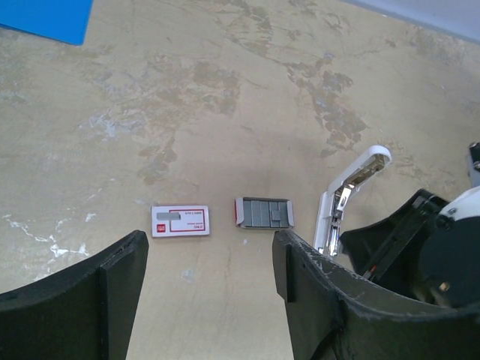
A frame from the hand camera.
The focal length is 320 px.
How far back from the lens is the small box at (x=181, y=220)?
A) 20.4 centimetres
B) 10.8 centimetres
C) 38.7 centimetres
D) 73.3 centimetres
C) 38.7 centimetres
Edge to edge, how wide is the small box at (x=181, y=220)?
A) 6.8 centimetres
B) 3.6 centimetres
B) 3.6 centimetres
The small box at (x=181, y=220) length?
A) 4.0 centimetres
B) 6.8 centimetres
B) 6.8 centimetres
